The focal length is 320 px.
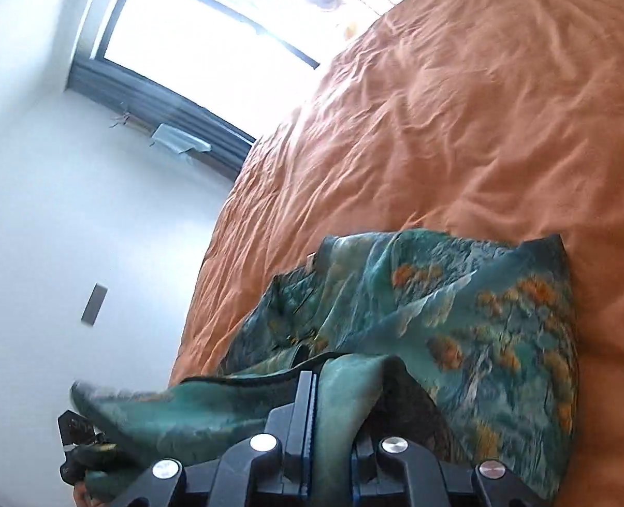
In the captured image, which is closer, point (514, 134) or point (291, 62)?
point (514, 134)

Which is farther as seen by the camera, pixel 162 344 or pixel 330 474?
pixel 162 344

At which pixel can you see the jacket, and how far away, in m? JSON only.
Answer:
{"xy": [484, 322], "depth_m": 0.179}

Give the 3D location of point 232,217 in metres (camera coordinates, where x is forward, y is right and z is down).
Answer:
(1.120, -0.283, -0.133)

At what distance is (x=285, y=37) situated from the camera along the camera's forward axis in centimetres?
199.8

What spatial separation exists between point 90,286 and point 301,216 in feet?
5.218

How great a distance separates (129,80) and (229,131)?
991 mm

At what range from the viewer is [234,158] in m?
2.432

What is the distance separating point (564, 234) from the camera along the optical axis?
0.198 m

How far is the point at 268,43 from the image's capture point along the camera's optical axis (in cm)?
205.9

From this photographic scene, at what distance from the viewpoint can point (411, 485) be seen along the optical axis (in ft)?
0.186

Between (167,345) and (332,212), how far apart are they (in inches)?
62.76

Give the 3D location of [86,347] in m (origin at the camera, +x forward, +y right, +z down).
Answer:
(1.375, -1.244, 0.464)

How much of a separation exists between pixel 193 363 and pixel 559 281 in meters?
0.802

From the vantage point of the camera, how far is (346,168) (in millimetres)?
558

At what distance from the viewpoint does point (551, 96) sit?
0.257 m

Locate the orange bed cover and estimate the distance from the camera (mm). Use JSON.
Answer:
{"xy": [567, 110], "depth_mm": 233}

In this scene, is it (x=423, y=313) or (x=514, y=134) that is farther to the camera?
(x=514, y=134)

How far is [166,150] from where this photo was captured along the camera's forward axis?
218.3cm
